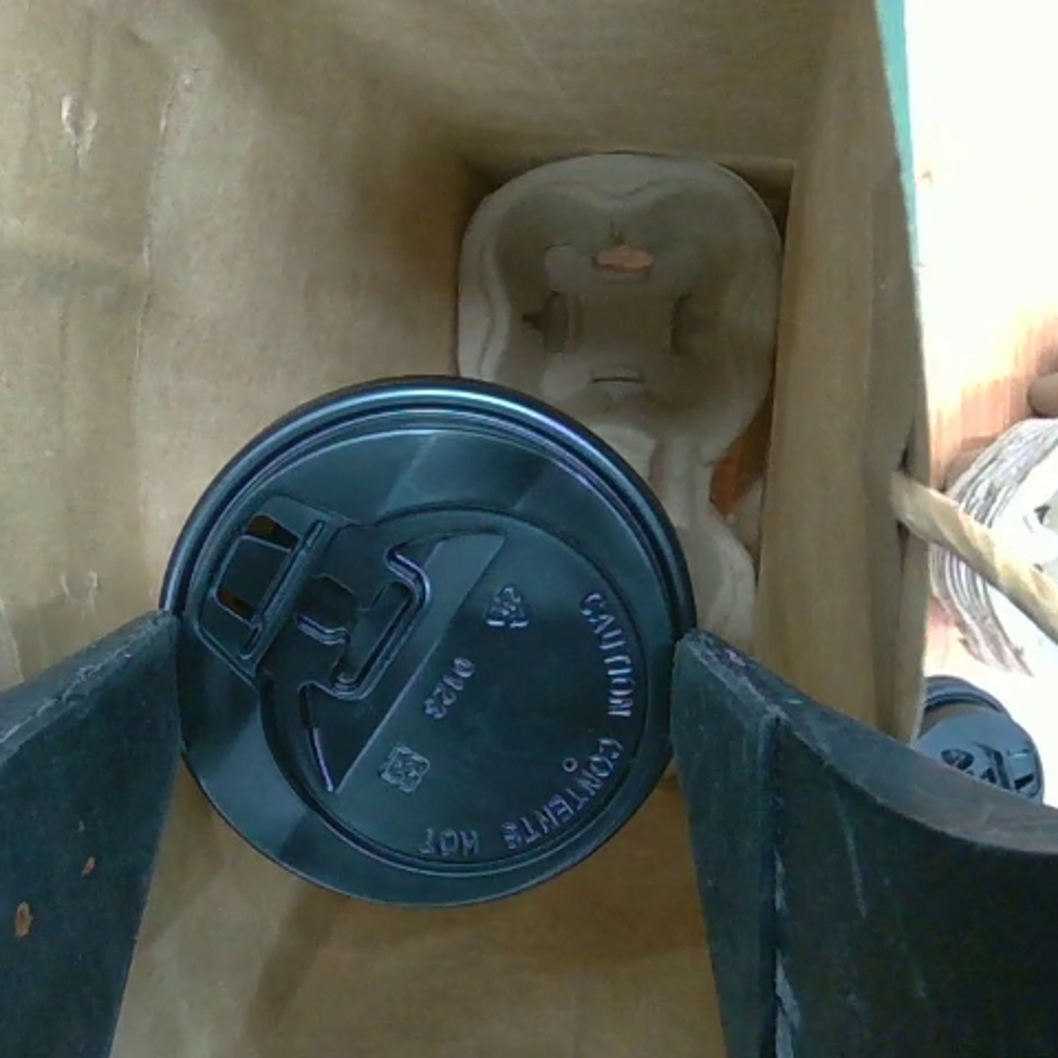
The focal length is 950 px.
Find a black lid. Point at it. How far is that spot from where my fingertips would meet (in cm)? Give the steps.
Where the fingertips would meet: pixel (426, 638), depth ≈ 14.9 cm
Black lid: pixel (424, 589), depth ≈ 14.2 cm
Forward = object depth - fingertip depth = 14.2 - 14.9 = -0.7 cm
Right of the fingertips ≈ 0.0 cm
Down from the fingertips ≈ -0.8 cm
Total distance = √(forward² + right² + down²) = √((-0.7)² + 0.0² + (-0.8)²) = 1.1 cm
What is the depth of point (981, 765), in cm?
34.3
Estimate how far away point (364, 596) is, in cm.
14.2
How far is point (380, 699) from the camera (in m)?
0.144
